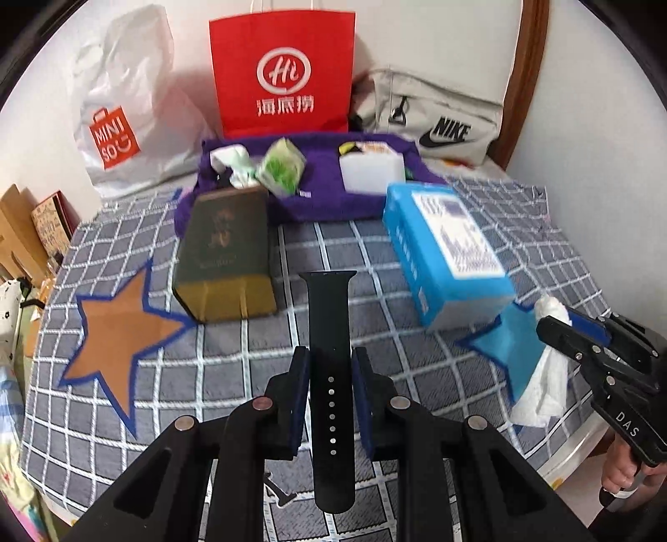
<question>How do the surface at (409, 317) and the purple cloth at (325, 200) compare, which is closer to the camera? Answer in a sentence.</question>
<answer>Pretty sure it's the surface at (409, 317).</answer>
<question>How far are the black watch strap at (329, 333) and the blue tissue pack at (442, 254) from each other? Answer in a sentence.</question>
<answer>The distance is about 131 mm.</answer>
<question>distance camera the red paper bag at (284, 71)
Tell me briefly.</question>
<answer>289 mm.</answer>
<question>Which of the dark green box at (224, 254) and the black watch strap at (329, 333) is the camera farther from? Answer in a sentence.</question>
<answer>It's the dark green box.</answer>
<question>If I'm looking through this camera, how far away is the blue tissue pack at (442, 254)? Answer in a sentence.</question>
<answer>It's 201 mm away.</answer>
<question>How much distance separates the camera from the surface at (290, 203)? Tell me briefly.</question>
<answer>Somewhere near 266 mm.</answer>
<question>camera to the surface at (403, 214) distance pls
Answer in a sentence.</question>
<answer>It's 233 mm away.</answer>
